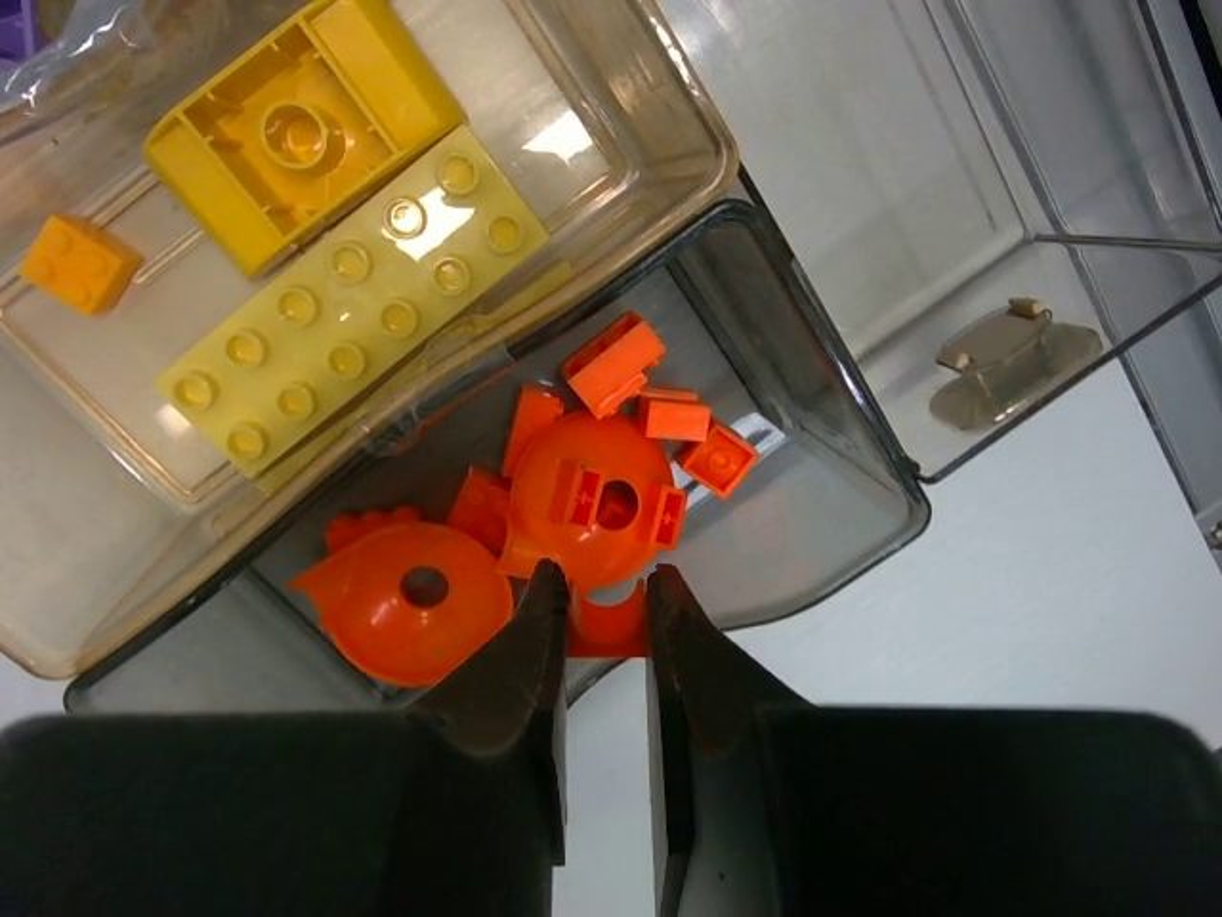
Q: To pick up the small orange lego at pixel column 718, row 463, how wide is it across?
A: I'd estimate 15 mm.
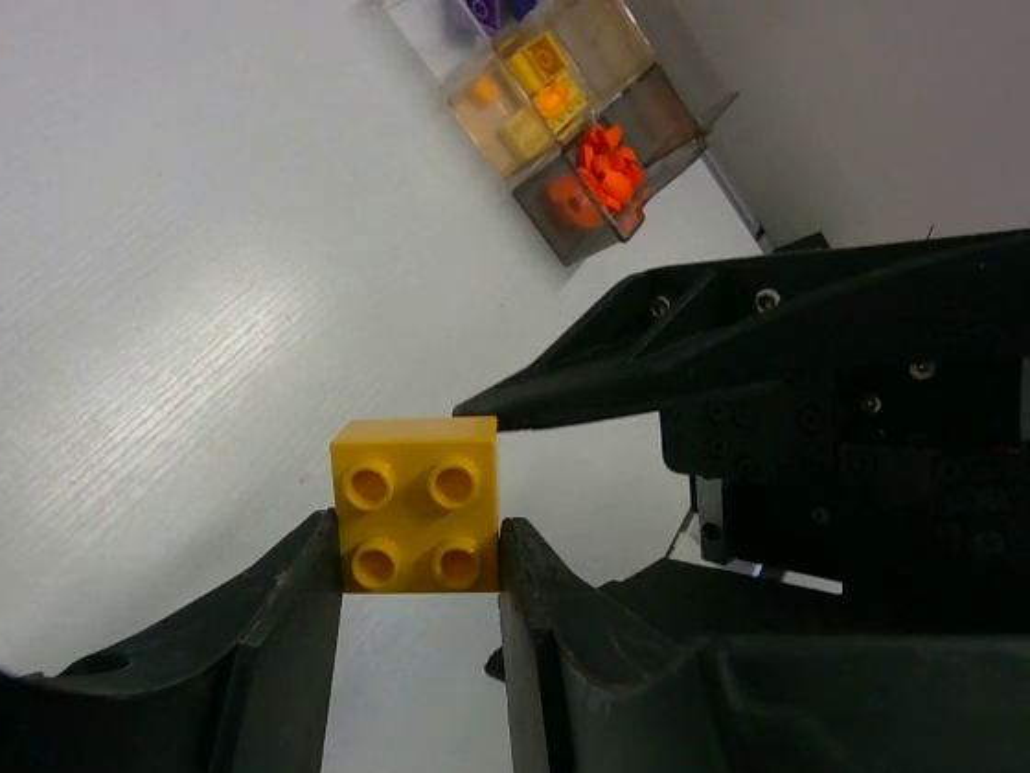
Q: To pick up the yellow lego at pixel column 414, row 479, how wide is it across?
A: I'd estimate 31 mm.
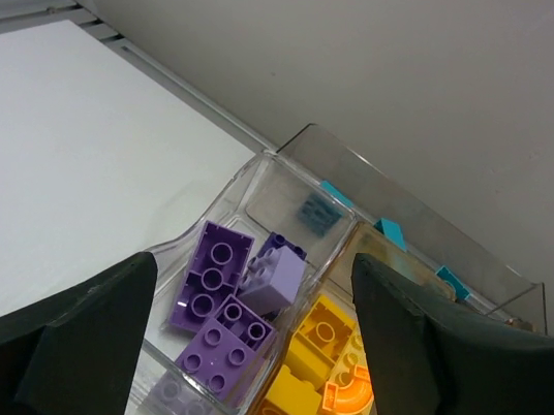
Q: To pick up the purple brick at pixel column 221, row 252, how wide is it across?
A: I'd estimate 30 mm.
